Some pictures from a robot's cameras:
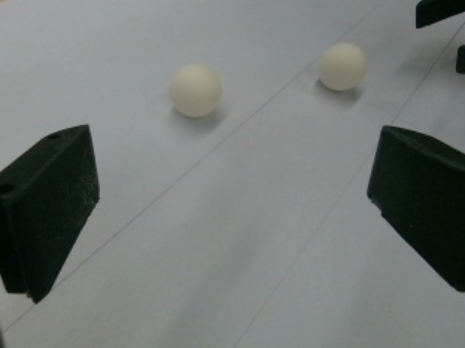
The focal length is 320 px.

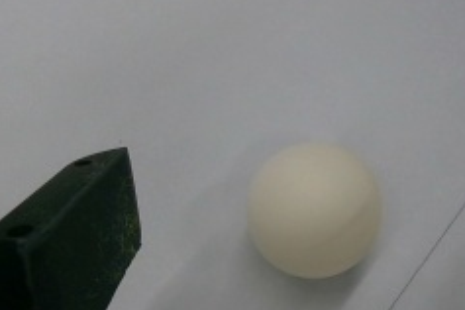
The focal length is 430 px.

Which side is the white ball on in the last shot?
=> right
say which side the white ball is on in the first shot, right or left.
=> right
